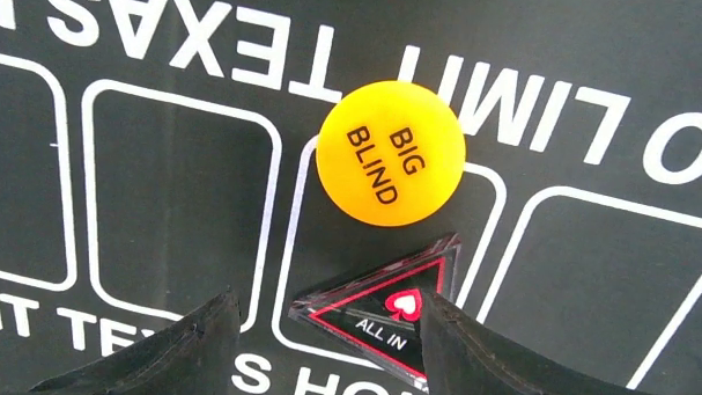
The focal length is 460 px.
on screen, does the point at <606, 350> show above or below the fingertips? below
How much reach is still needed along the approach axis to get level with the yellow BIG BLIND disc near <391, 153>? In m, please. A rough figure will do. approximately 0.04 meters
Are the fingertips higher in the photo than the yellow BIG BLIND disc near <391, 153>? no
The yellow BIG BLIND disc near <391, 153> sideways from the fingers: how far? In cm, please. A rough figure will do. 2 centimeters to the right
